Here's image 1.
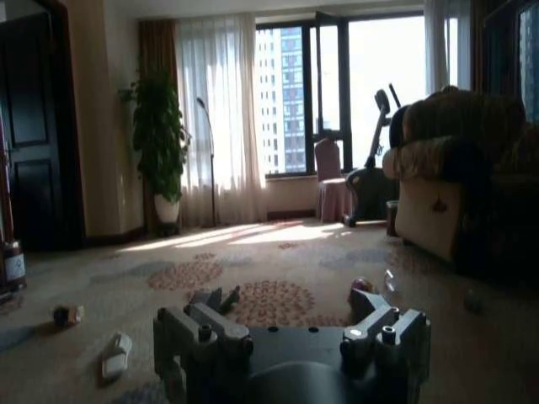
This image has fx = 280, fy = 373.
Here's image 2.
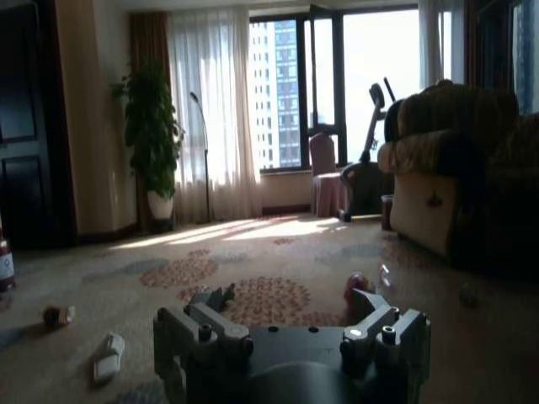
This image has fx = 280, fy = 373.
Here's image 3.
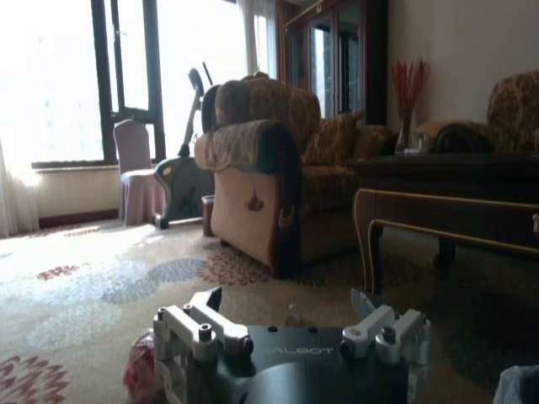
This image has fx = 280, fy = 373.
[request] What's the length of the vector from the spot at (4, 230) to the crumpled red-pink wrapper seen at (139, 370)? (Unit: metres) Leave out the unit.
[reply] 2.84
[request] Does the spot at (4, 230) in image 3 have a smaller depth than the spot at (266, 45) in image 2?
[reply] yes
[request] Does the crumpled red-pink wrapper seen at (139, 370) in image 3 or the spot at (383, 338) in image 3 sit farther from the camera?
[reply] crumpled red-pink wrapper seen at (139, 370) in image 3
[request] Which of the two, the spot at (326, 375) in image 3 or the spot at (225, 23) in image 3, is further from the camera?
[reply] spot at (225, 23) in image 3
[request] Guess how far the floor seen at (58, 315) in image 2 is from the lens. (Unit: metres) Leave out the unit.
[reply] 1.38
